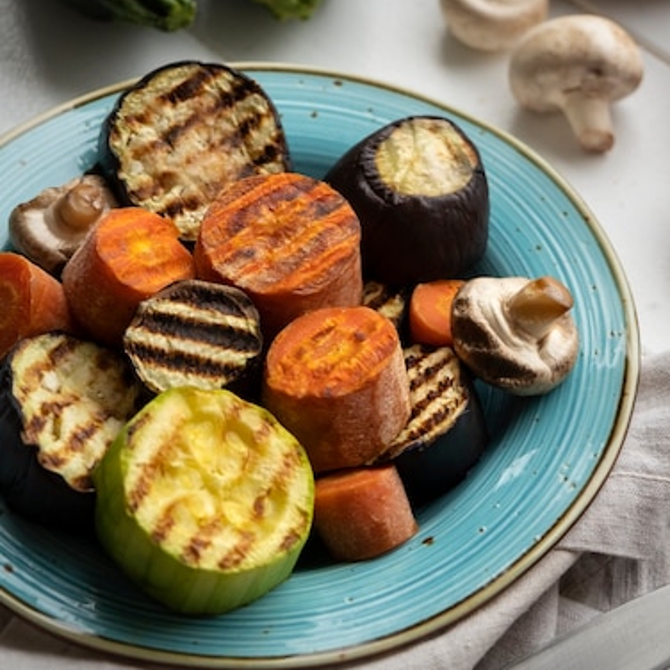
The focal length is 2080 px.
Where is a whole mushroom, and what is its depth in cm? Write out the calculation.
Pixel: (578, 73)
Endpoints: (526, 34), (613, 100)
Span in the image = sqrt((613 - 526)**2 + (100 - 34)**2) = 109 px
Actual span ~ 4.2 cm
Depth = focal length * actual span / span in the image = 2080 * 4.2 / 109 = 80.1 cm
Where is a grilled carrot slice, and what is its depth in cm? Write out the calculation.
Pixel: (282, 246)
Endpoints: (205, 218), (362, 280)
Span in the image = sqrt((362 - 205)**2 + (280 - 218)**2) = 169 px
Actual span ~ 5.3 cm
Depth = focal length * actual span / span in the image = 2080 * 5.3 / 169 = 65.2 cm
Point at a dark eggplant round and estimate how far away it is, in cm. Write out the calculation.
Pixel: (416, 200)
Endpoints: (398, 120), (433, 278)
Span in the image = sqrt((433 - 398)**2 + (278 - 120)**2) = 162 px
Actual span ~ 5.3 cm
Depth = focal length * actual span / span in the image = 2080 * 5.3 / 162 = 68.0 cm
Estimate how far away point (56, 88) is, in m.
0.795
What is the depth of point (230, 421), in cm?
61.1
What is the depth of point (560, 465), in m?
0.663
